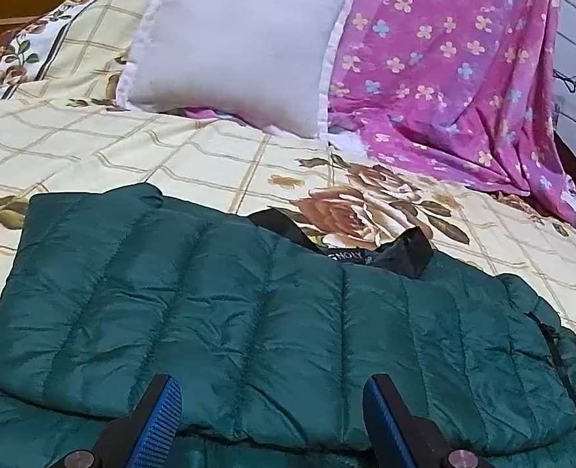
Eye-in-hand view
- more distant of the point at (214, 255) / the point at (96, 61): point at (96, 61)
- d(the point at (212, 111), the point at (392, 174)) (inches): 13.7
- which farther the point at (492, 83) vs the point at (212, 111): point at (492, 83)
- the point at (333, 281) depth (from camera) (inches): 10.1
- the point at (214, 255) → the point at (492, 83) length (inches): 36.9
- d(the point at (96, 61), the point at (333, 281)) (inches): 29.6
